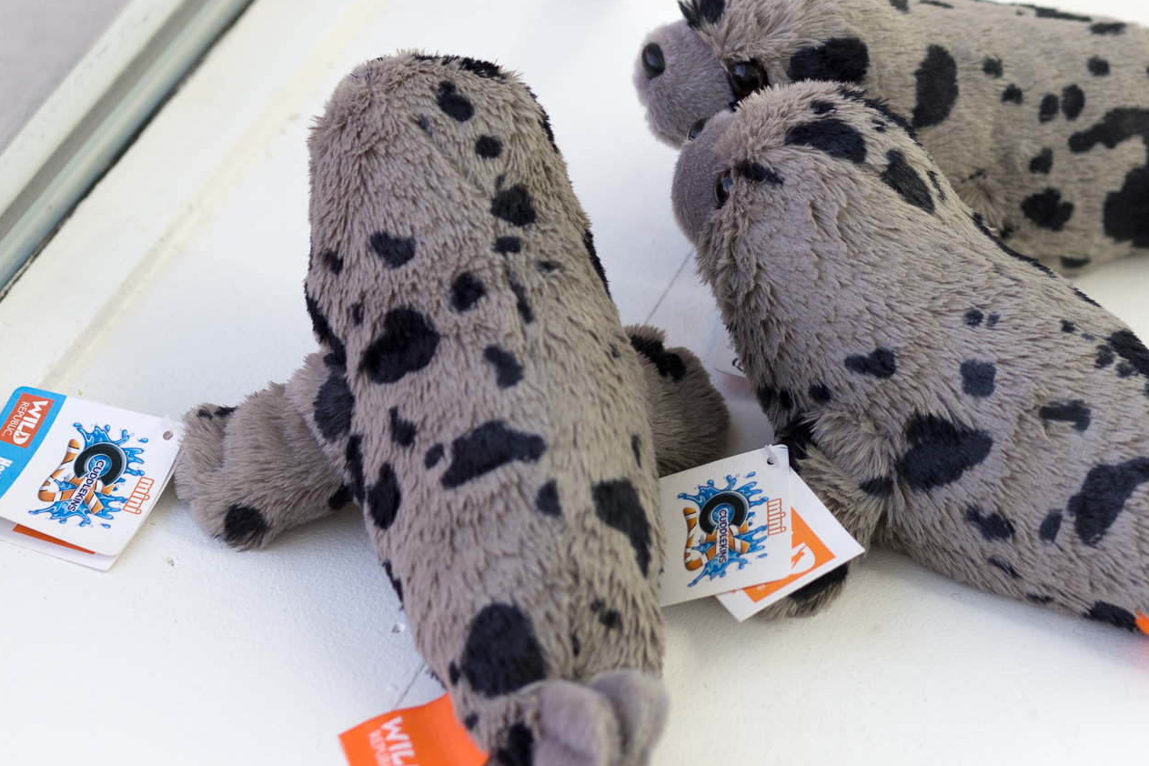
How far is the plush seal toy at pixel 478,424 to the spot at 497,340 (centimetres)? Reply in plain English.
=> Taking depth into account, the plush seal toy at pixel 478,424 and the spot at 497,340 are 1.9 centimetres apart.
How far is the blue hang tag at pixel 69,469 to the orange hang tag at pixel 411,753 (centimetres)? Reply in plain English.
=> Taking depth into account, the blue hang tag at pixel 69,469 and the orange hang tag at pixel 411,753 are 11.3 centimetres apart.
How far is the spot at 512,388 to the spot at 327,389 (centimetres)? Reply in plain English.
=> Taking depth into account, the spot at 512,388 and the spot at 327,389 are 5.8 centimetres apart.
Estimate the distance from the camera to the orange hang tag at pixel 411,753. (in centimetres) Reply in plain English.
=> Seen from the camera, the orange hang tag at pixel 411,753 lies at a depth of 69.2 centimetres.
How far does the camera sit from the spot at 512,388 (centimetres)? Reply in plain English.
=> The depth at the spot at 512,388 is 68.5 centimetres.
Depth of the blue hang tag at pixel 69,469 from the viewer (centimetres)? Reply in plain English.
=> From the viewpoint of this photo, the blue hang tag at pixel 69,469 is 75.5 centimetres away.
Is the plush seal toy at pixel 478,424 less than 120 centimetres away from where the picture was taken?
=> Yes.
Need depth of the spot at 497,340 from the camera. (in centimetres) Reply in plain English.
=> The spot at 497,340 lies at roughly 69.1 centimetres from the camera.
